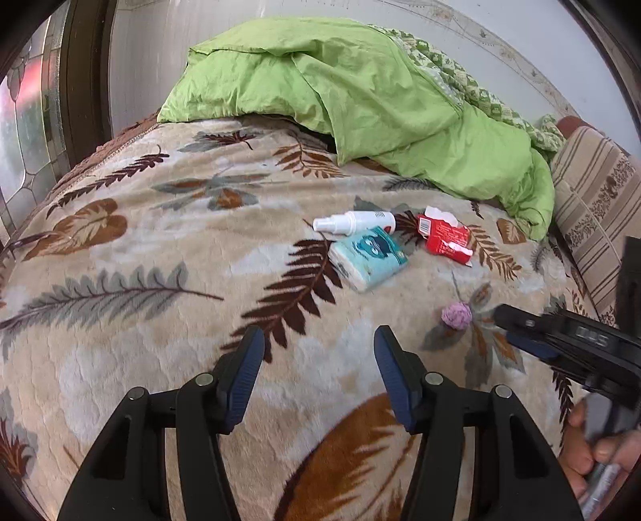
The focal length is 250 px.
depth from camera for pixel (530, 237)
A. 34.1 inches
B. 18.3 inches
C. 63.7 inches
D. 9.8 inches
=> B.
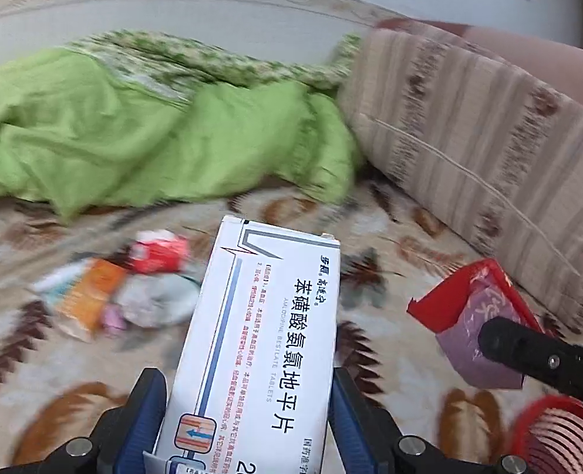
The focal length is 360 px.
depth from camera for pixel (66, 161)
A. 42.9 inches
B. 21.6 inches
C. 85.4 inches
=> B.
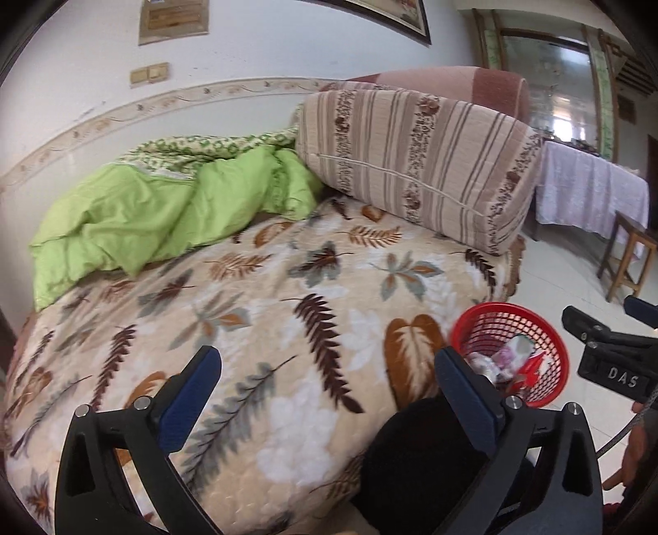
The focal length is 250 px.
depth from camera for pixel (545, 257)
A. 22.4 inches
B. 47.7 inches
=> B.
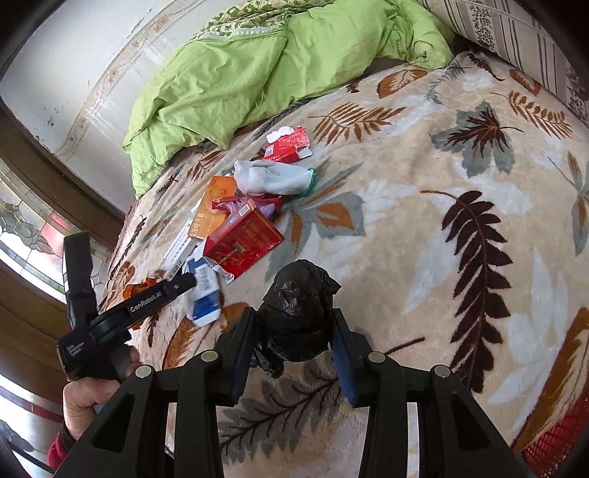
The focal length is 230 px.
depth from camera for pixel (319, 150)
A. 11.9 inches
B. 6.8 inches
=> A.
